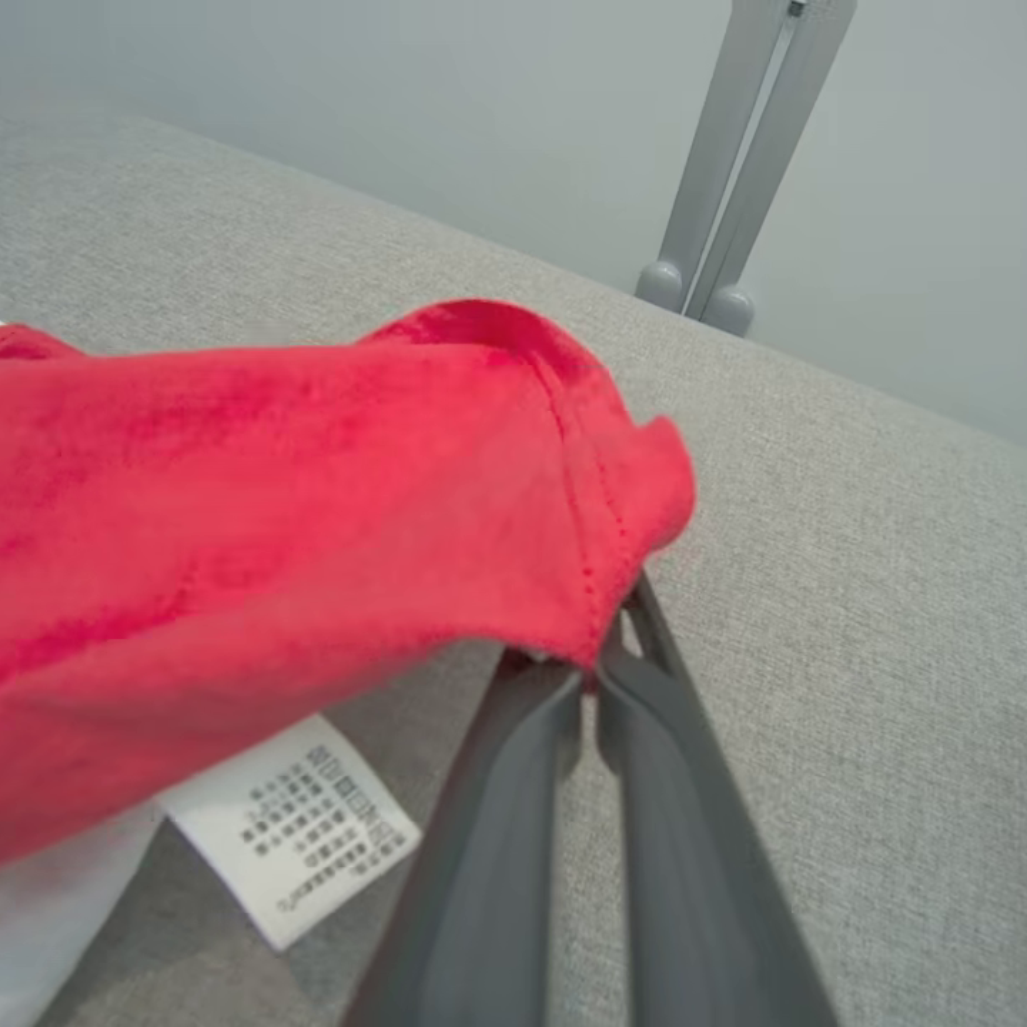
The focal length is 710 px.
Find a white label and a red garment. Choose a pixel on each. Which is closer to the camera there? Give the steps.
White label: pixel (287, 815), depth ≈ 10.3 cm
Red garment: pixel (33, 572), depth ≈ 13.7 cm
Depths: 10.3 < 13.7
Answer: white label
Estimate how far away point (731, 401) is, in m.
0.300
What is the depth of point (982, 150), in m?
0.486
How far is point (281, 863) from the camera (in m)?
0.101
